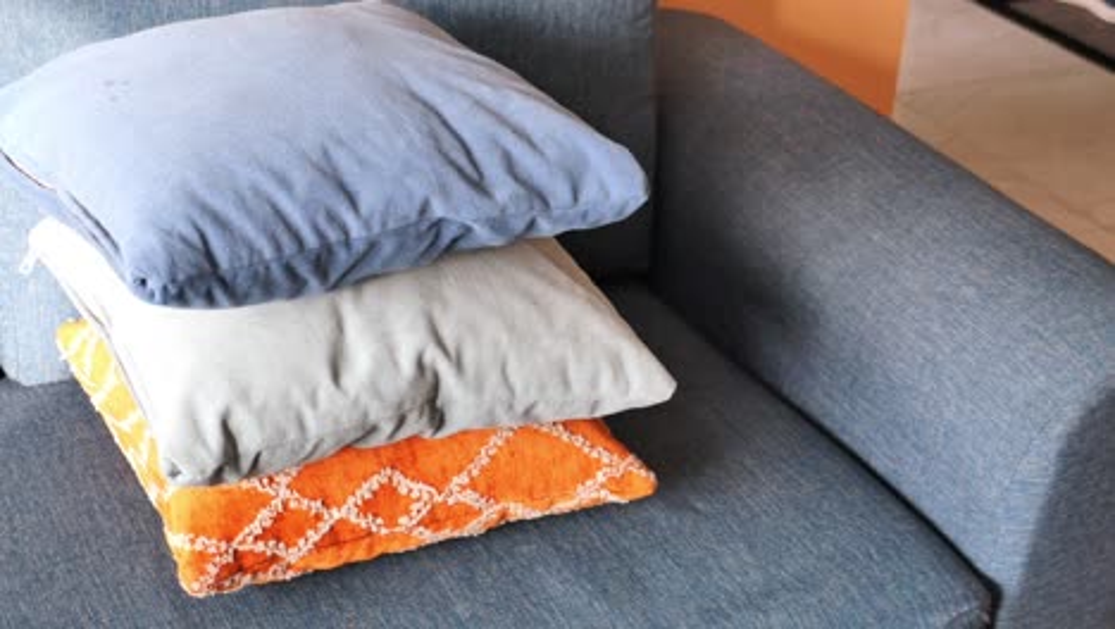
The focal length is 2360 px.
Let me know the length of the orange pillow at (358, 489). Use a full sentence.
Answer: At its longest, the orange pillow at (358, 489) measures roughly 1.3 feet.
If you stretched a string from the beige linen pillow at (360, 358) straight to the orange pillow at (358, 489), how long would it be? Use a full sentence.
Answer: The vector from the beige linen pillow at (360, 358) to the orange pillow at (358, 489) has a length of 0.4 feet.
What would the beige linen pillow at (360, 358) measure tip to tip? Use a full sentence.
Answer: In the real world, the longest dimension of the beige linen pillow at (360, 358) is about 1.3 feet.
